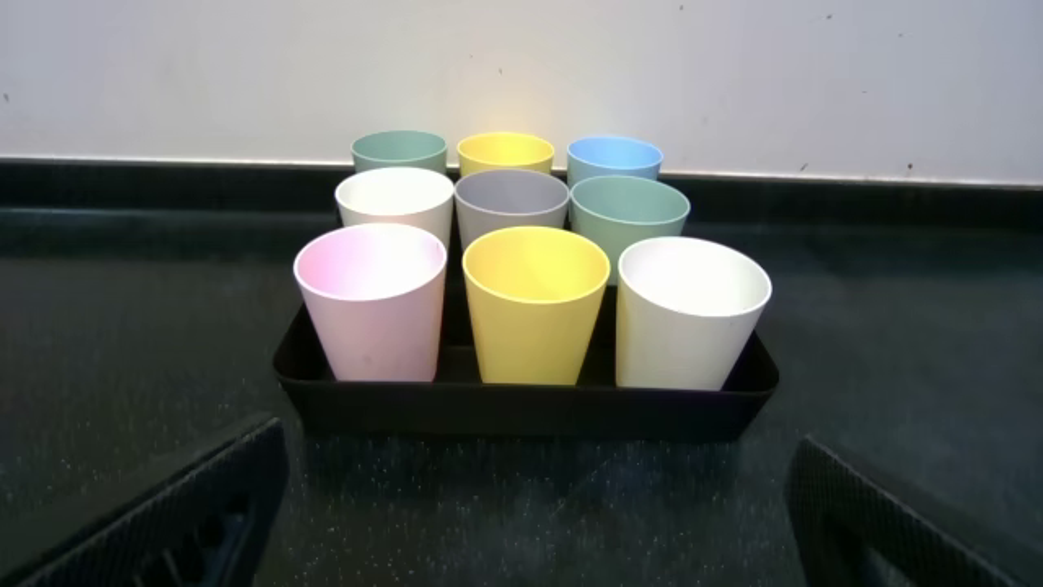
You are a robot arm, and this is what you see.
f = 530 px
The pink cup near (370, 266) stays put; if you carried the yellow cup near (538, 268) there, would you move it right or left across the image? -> Left
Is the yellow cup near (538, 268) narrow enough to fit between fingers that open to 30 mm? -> No
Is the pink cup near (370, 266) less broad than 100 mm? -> Yes
